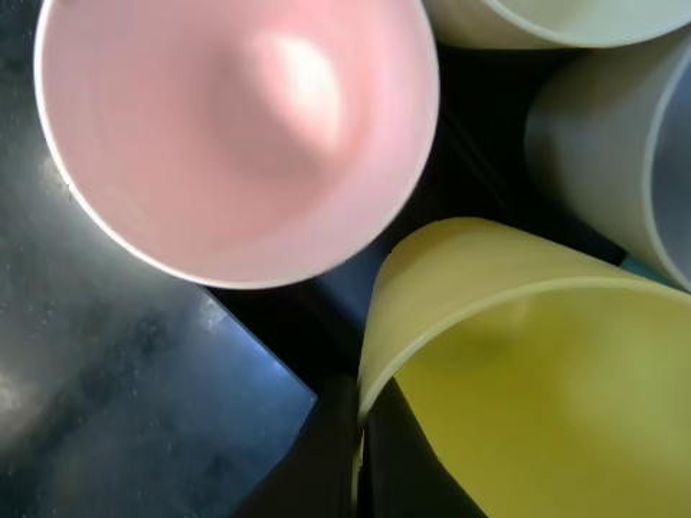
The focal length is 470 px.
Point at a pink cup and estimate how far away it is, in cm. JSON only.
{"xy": [238, 130], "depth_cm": 15.5}
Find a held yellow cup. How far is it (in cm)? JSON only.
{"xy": [576, 389], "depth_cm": 12.8}
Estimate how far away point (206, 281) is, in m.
0.095
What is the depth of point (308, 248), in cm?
10.5
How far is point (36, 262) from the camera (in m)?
0.180
